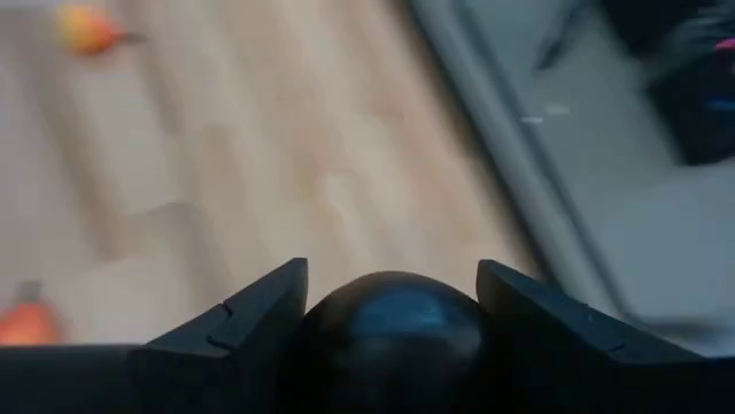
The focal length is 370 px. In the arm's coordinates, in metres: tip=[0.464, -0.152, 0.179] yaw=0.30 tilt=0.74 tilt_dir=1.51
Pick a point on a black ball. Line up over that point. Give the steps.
Black ball: at (393, 328)
Where the gripper would land: (303, 308)
Gap right in the image ≈ -0.013 m, ignoring height (the point only appears right of the landing spot because of the viewpoint)
Gap up in the image ≈ -0.016 m
Image right, in the arm's axes = (cos(yaw), sin(yaw)) = (cos(0.30), sin(0.30)) = (0.955, 0.296)
Image up, in the arm's axes = (-sin(yaw), cos(yaw)) = (-0.296, 0.955)
Move = gap right · image right + gap up · image up = -0.013 · (0.955, 0.296) + (-0.016) · (-0.296, 0.955) = (-0.008, -0.019) m
Goal = tip + move = (0.464, -0.152) + (-0.008, -0.019) = (0.456, -0.171) m
Length of the move = √((-0.008)² + (-0.019)²) = 0.021 m
Lined up already (within 0.02 m)? 0.021 ≥ 0.02, so no
